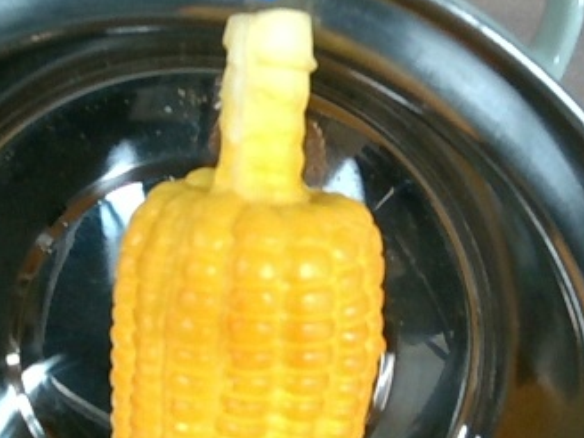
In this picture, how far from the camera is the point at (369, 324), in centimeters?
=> Estimated at 11.7 cm.
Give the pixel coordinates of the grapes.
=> I can't see the grapes here.
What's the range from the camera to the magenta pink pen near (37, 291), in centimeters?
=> There isn't a magenta pink pen in this view.
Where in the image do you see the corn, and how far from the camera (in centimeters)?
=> (251, 373), 11.0 cm
